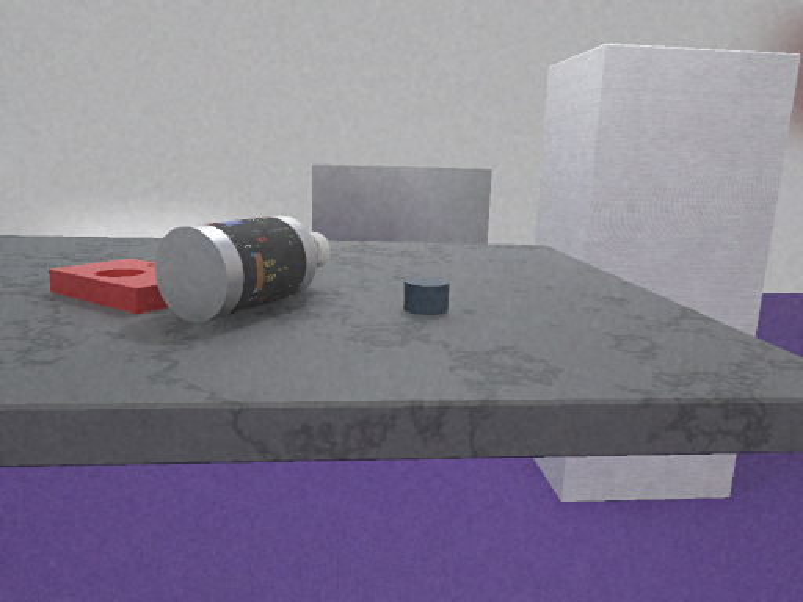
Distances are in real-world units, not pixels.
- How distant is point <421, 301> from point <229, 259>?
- 13.6 centimeters
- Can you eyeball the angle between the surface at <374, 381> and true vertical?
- 90°
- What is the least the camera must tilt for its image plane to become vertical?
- 13°
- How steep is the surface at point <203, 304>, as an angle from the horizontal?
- 90°
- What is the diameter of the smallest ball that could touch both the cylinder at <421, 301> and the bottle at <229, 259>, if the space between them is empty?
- 6.9 centimeters
